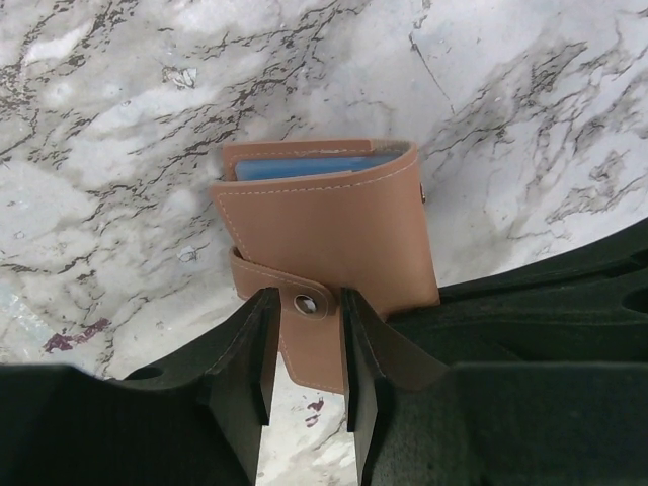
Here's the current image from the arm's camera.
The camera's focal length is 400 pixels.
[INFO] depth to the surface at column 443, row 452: 4 centimetres
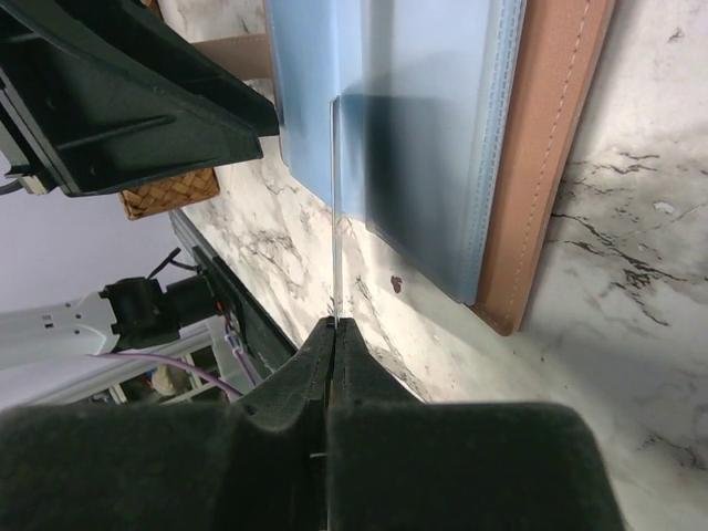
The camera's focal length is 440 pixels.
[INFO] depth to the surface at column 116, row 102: 18 centimetres
